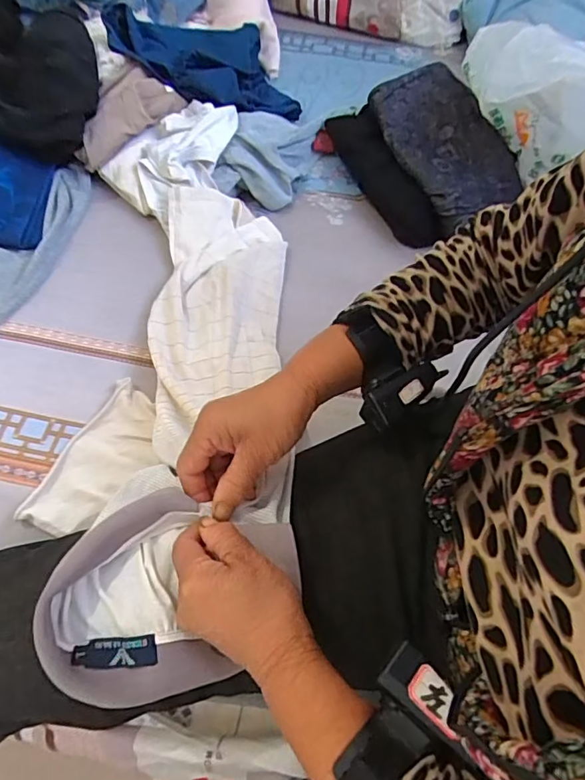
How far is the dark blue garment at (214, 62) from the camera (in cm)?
82.6
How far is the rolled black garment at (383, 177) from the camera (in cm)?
76.6
